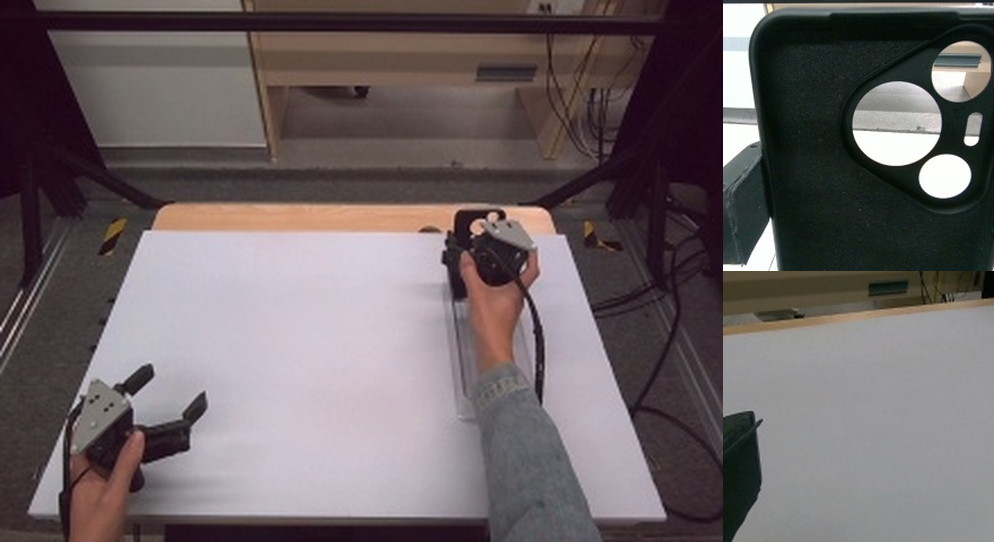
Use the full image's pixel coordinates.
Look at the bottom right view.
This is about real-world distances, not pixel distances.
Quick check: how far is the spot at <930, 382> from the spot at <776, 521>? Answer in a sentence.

It's about 19.9 centimetres.

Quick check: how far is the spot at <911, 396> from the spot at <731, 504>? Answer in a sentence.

It's about 23.7 centimetres.

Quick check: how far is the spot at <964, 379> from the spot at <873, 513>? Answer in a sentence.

It's about 19.0 centimetres.

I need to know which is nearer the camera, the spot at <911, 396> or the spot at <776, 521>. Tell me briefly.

Should be the spot at <776, 521>.

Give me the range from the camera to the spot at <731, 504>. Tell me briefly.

Somewhere near 8.1 centimetres.

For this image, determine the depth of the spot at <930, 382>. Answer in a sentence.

It's 32.4 centimetres away.

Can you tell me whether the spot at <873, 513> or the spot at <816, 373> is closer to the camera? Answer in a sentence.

That's the spot at <873, 513>.

